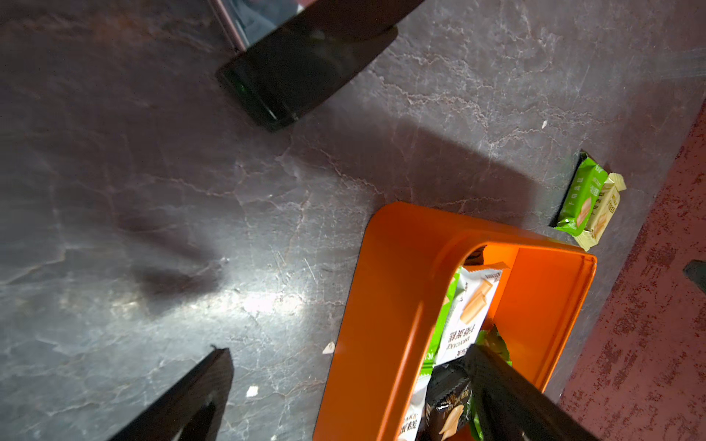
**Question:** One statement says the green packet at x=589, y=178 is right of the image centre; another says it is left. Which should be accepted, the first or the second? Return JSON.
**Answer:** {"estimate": "the first"}

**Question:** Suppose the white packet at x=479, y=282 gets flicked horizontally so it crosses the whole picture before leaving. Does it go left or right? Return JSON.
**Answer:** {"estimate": "left"}

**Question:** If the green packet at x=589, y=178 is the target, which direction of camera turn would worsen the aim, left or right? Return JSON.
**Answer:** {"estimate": "left"}

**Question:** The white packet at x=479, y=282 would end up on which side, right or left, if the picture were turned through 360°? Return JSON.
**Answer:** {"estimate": "right"}

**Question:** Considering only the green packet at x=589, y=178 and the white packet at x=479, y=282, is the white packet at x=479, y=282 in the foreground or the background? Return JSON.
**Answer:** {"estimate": "the foreground"}

